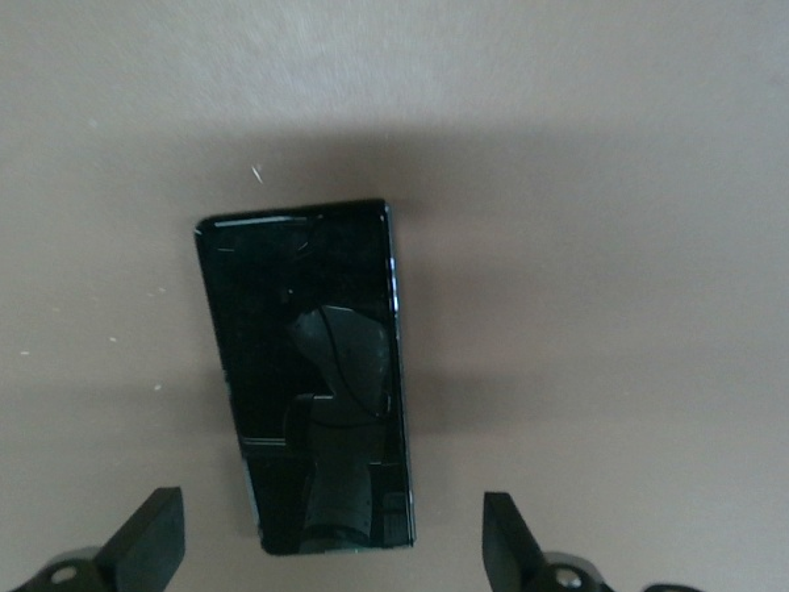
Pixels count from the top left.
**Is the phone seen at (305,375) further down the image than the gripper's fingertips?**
no

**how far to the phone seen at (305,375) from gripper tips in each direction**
0.6 in to the left, 1.3 in up and 1.5 in forward

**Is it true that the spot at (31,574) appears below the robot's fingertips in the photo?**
yes

